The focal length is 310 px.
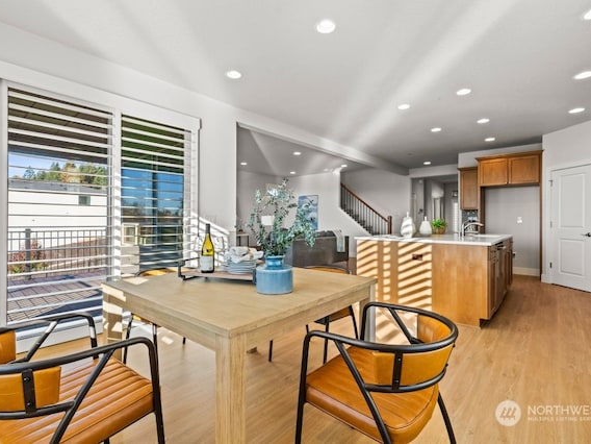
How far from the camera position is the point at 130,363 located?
2.42 m

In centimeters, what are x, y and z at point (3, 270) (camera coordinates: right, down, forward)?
(-232, 38, 245)

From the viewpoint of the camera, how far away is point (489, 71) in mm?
3281

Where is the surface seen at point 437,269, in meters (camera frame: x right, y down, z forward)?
(1.60, 0.53, 3.56)

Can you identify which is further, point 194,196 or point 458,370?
point 194,196

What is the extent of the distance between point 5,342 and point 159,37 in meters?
2.50

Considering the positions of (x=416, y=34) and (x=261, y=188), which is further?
(x=261, y=188)

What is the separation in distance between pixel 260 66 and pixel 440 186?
31.8 ft

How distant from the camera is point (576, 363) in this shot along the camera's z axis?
2488 millimetres

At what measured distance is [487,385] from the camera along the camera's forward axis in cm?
216

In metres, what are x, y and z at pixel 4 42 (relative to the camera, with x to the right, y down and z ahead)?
(-2.35, -1.45, 2.48)

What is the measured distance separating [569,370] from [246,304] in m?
2.60

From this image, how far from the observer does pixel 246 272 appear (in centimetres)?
180

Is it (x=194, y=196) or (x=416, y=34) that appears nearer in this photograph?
(x=416, y=34)

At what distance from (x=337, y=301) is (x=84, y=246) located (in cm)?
260

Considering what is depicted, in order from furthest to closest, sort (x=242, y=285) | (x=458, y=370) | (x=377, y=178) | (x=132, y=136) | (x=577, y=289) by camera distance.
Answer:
(x=377, y=178) → (x=577, y=289) → (x=132, y=136) → (x=458, y=370) → (x=242, y=285)

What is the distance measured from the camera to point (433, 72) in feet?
10.8

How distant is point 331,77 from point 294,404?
312 cm

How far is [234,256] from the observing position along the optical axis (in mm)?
1854

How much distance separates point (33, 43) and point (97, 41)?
0.50 meters

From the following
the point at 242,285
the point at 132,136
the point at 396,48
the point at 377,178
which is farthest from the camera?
the point at 377,178

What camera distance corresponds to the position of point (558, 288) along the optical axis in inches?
206

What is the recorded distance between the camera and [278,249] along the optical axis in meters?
1.48
